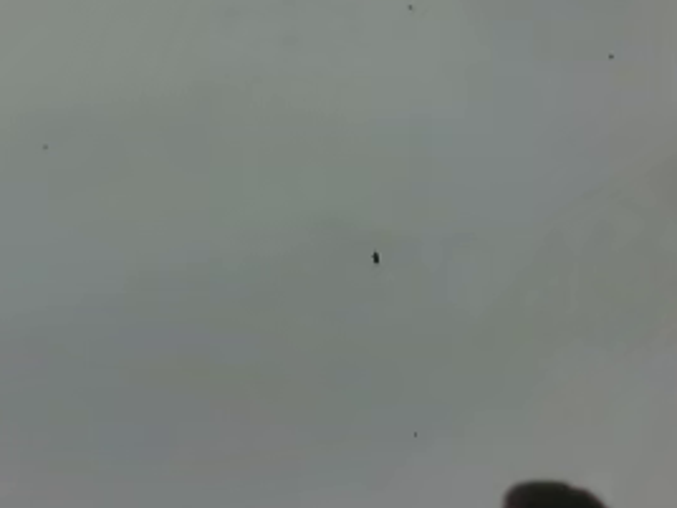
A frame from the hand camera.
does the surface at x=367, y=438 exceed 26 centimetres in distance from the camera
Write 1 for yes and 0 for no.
1
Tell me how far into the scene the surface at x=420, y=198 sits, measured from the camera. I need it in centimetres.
48.9 centimetres
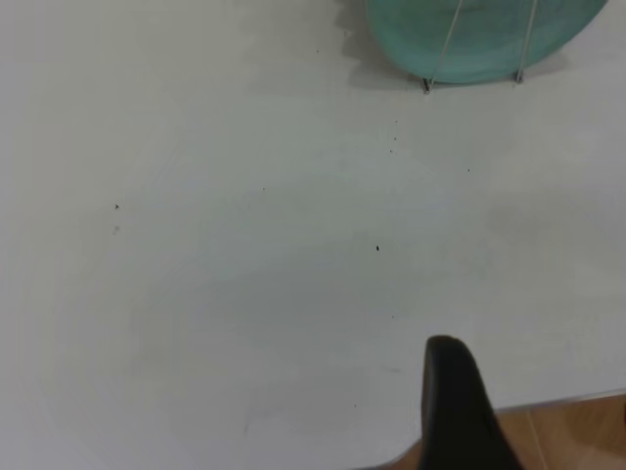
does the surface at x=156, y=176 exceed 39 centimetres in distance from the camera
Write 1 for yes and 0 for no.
1
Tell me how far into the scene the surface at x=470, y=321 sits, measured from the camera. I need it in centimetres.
44.8 centimetres
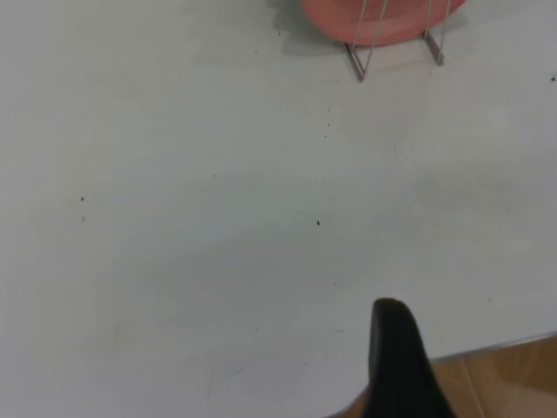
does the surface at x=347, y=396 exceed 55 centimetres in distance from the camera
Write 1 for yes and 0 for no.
0
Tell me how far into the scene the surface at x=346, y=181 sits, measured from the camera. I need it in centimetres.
49.6 centimetres
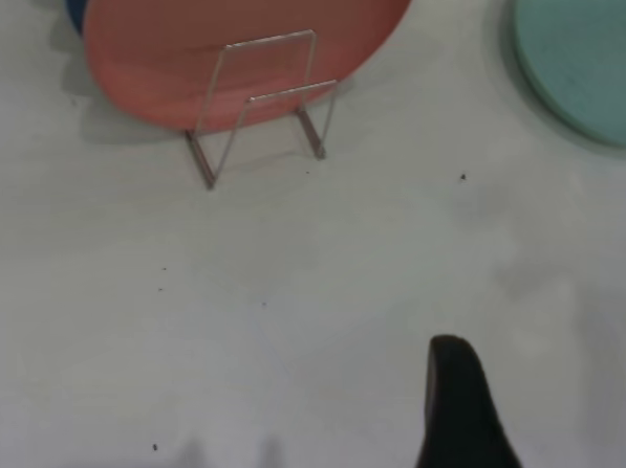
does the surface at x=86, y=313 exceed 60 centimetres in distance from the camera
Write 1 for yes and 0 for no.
0
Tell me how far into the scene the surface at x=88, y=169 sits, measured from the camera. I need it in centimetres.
43.1 centimetres
